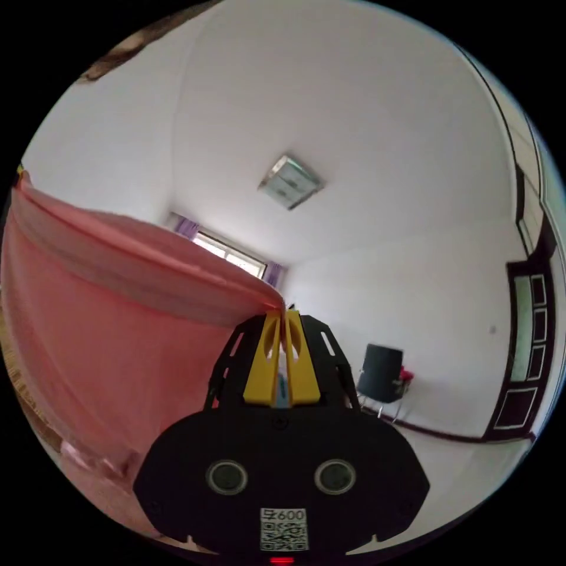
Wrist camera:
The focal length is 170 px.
**When you look at this picture and think about how far things are from the camera, which would you say is nearer, point (248, 167) or point (206, 186)?**
point (248, 167)

**When you look at this picture and think about how far things are from the camera, which would you say is nearer, point (242, 152) or point (191, 171)?**
point (242, 152)

**When you look at this picture and think about how far things are from the camera, which would you say is nearer, point (180, 221) or point (201, 164)?**
point (201, 164)

